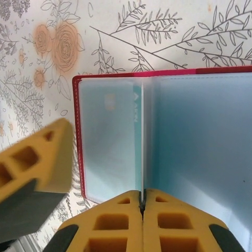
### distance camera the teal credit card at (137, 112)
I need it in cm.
12.9 centimetres

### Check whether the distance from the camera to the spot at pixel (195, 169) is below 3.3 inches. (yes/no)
No

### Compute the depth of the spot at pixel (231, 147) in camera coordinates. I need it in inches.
3.6 inches

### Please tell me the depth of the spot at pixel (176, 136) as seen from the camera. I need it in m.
0.114 metres

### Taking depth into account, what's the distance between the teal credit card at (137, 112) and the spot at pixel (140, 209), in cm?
6.8 centimetres

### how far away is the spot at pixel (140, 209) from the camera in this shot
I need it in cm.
7.3 centimetres

